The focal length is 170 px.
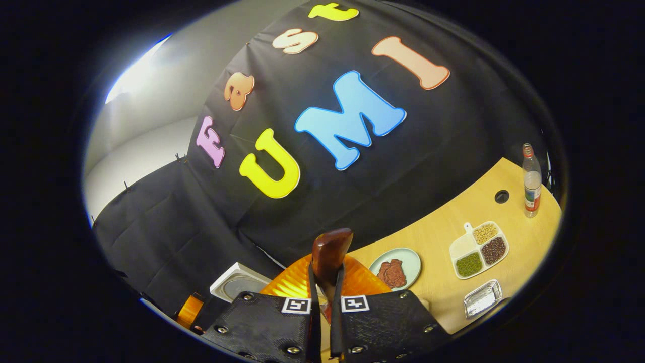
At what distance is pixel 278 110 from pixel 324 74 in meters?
0.252

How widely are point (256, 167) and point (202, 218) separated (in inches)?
27.15

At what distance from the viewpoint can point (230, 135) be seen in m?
0.723

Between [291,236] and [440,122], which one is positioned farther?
[291,236]

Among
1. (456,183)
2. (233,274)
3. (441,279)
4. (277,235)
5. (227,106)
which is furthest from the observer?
(277,235)

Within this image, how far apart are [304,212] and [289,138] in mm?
388

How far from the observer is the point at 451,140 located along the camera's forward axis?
41.9cm

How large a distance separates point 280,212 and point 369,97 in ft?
2.321

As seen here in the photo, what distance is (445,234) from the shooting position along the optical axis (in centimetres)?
37.9

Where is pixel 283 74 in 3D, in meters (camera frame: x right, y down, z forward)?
(-0.170, -0.530, 0.522)

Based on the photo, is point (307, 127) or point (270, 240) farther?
point (270, 240)

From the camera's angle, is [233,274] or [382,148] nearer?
[233,274]

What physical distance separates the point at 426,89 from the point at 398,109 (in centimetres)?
15.1

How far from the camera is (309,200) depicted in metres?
0.715

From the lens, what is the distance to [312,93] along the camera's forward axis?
0.523 metres

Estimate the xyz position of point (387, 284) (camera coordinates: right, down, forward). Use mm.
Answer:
(202, 355, 384)

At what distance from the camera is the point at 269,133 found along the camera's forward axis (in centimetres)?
64.3

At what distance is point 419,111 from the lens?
0.424 metres

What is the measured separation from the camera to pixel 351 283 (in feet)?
0.284

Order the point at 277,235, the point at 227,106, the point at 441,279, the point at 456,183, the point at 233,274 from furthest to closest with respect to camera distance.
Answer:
the point at 277,235 → the point at 227,106 → the point at 456,183 → the point at 233,274 → the point at 441,279

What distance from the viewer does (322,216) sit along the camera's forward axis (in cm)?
72.7

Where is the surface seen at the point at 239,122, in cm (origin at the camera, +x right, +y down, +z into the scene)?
(-41.9, -35.1, 67.7)

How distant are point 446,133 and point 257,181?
0.857 meters
